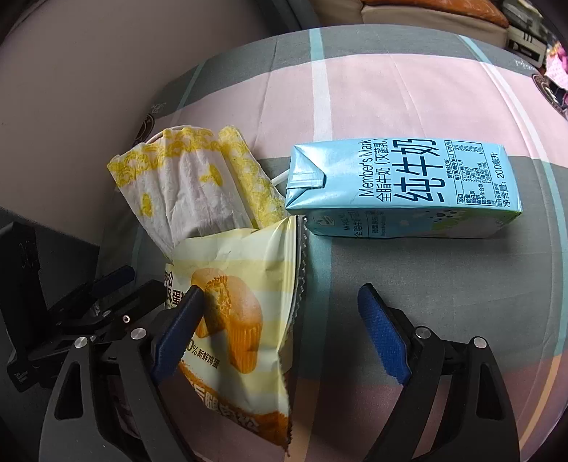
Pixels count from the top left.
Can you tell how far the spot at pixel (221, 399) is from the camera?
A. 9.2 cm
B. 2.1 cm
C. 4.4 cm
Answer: A
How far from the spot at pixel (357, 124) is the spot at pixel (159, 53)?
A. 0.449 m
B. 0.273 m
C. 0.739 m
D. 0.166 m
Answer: A
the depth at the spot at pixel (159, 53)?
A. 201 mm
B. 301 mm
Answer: B
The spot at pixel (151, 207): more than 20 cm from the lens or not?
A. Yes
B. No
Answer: B
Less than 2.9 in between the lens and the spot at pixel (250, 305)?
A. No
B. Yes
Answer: A
